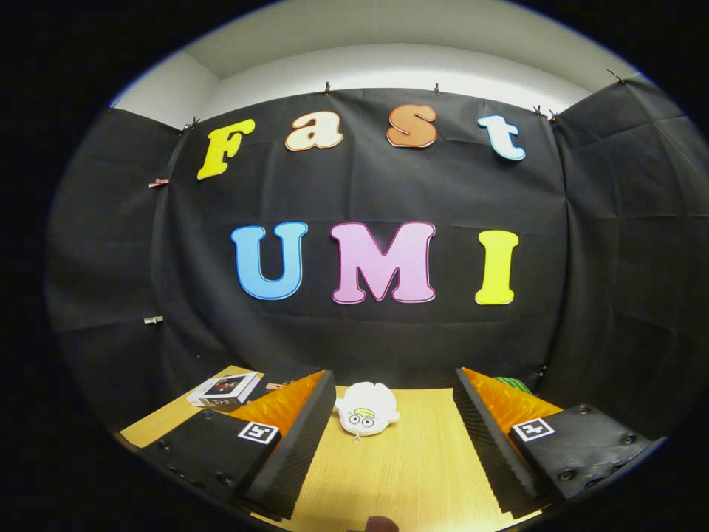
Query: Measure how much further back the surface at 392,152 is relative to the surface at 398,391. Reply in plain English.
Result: The additional distance from the camera to the surface at 392,152, beyond the surface at 398,391, is 12.5 cm.
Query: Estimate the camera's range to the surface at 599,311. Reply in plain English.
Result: Measured from the camera, the surface at 599,311 is 53.8 cm away.
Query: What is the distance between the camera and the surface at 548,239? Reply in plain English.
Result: The camera is separated from the surface at 548,239 by 76.3 cm.
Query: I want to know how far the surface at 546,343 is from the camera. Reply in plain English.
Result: The camera depth at the surface at 546,343 is 78.2 cm.
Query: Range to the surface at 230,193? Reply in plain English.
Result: The distance between the lens and the surface at 230,193 is 88.9 cm.
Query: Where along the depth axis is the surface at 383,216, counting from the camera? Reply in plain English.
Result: As far as I can tell, the surface at 383,216 is 83.2 cm from the camera.
